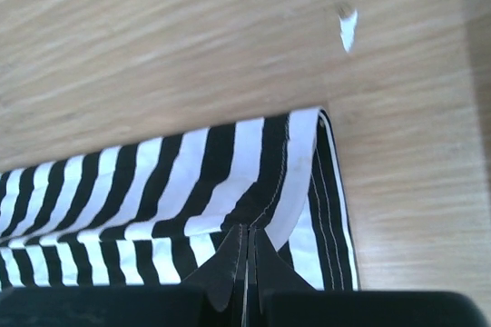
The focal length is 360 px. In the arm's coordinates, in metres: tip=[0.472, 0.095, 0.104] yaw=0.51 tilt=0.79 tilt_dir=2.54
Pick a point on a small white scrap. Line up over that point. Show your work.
Small white scrap: at (348, 22)
Going straight down, the gripper lands at: (289, 208)
Offset right in the image: about 0.024 m
Offset up in the image: about 0.101 m
Image right, in the arm's axes = (cos(yaw), sin(yaw)) = (cos(0.51), sin(0.51)) = (0.873, 0.488)
Image up, in the arm's axes = (-sin(yaw), cos(yaw)) = (-0.488, 0.873)
Move = offset right * image right + offset up * image up = 0.024 * (0.873, 0.488) + 0.101 * (-0.488, 0.873) = (-0.028, 0.100) m
Target = tip + move = (0.472, 0.095) + (-0.028, 0.100) = (0.444, 0.195) m
Distance to move = sqrt((-0.028)^2 + 0.100^2) = 0.104 m
Already lined up (within 0.02 m)? 0.104 >= 0.02, so no
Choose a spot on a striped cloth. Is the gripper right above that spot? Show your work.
Striped cloth: at (132, 214)
Going straight down, the gripper lands at: (289, 208)
Offset right in the image: about -0.129 m
Offset up in the image: about -0.021 m
Image right, in the arm's axes = (cos(yaw), sin(yaw)) = (cos(0.51), sin(0.51)) = (0.873, 0.488)
Image up, in the arm's axes = (-sin(yaw), cos(yaw)) = (-0.488, 0.873)
Move = offset right * image right + offset up * image up = -0.129 * (0.873, 0.488) + (-0.021) * (-0.488, 0.873) = (-0.102, -0.081) m
Target = tip + move = (0.472, 0.095) + (-0.102, -0.081) = (0.370, 0.014) m
Distance to move = sqrt((-0.102)^2 + (-0.081)^2) = 0.130 m
Lined up (within 0.02 m)? 0.130 >= 0.02, so no
